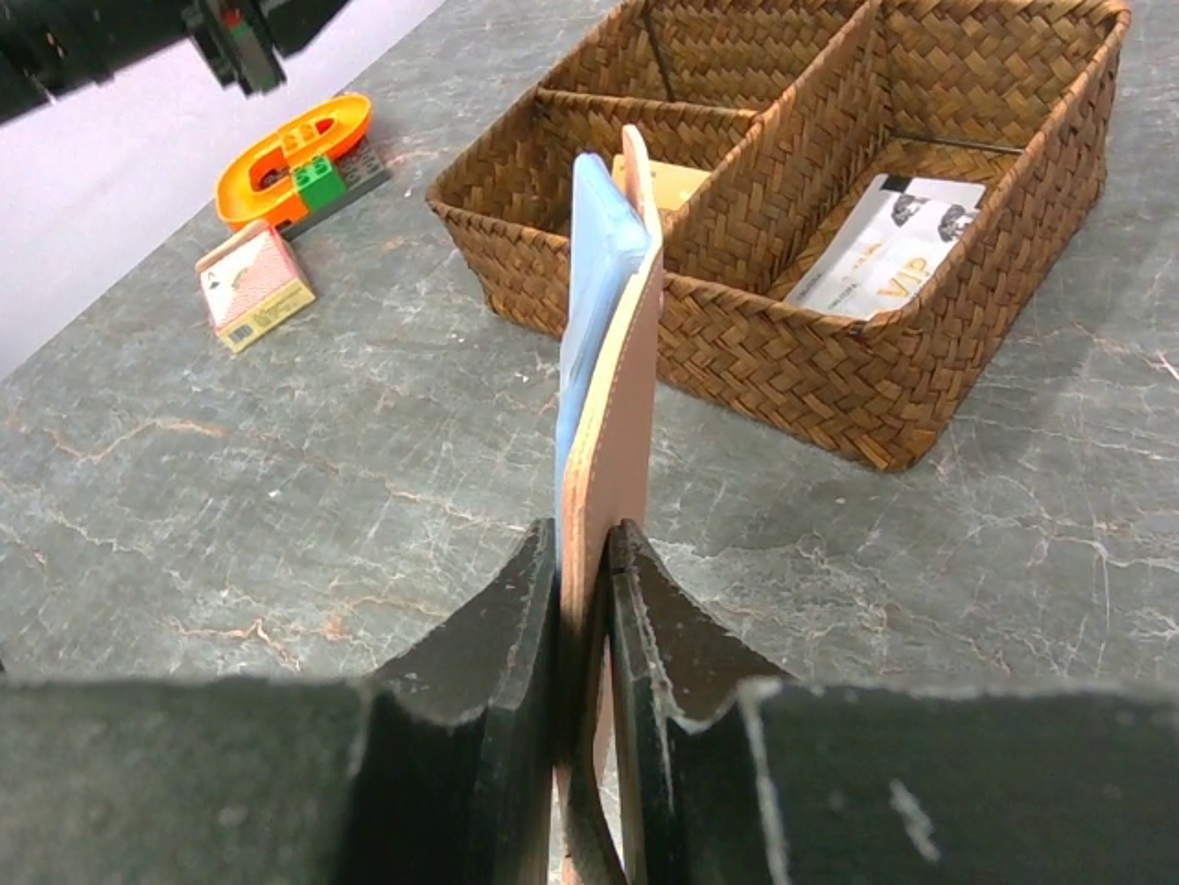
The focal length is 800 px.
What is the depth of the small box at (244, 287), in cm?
53.3
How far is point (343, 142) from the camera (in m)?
0.61
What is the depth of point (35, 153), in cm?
65.9
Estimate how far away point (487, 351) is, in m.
0.44
